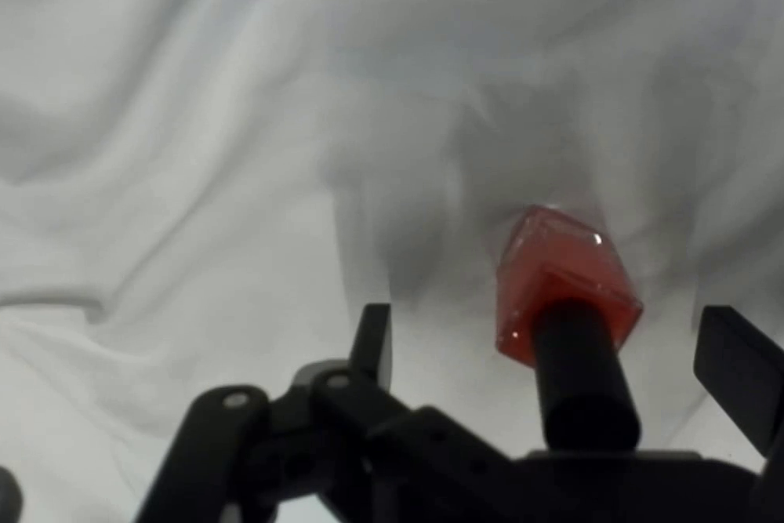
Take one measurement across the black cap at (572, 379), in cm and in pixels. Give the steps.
True size ≈ 1.6 cm
Endpoints: (537, 384), (622, 373)
Size in pixels = sqrt((622 - 537)^2 + (384 - 373)^2) = 86 px
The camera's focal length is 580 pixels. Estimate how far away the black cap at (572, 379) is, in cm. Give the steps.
Distance from the camera = focal length * true size / size in pixels = 580 * 1.6 / 86 = 10.8 cm
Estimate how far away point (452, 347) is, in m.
0.188
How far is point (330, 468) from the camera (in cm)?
11.5
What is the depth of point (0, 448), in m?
0.225
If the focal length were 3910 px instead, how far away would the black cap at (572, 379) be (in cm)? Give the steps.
Distance from the camera = focal length * true size / size in pixels = 3910 * 1.6 / 86 = 72.7 cm
